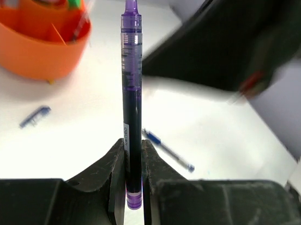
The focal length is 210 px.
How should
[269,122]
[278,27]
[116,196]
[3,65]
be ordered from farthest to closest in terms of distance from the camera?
[269,122] > [3,65] > [278,27] > [116,196]

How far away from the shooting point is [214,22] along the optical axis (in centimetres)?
14.4

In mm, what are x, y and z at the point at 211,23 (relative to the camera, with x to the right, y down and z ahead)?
(41, -59, 145)

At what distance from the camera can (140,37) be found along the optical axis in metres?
0.098

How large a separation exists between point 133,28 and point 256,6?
0.084m

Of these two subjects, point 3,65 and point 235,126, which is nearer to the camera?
point 3,65

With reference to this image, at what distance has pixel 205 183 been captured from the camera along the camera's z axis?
0.111 ft

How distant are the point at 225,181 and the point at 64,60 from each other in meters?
0.330

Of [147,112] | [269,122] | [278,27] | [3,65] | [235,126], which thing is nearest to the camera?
[278,27]

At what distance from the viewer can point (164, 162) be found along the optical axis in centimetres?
9.8

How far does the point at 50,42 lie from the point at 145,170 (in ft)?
0.993

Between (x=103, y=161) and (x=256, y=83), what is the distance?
0.383ft

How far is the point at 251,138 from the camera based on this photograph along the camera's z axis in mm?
592

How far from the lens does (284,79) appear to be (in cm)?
68.0

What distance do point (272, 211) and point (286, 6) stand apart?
5.25 inches

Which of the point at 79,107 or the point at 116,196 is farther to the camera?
the point at 79,107

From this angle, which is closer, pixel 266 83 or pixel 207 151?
pixel 266 83

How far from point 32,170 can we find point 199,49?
0.815ft

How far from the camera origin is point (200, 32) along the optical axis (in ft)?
0.493

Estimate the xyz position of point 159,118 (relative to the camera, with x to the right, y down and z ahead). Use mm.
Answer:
(17, 12, 448)

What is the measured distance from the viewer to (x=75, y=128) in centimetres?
33.4

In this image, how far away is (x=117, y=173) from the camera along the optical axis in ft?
0.301

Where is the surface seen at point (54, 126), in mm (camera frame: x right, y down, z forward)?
(-145, 21, 317)
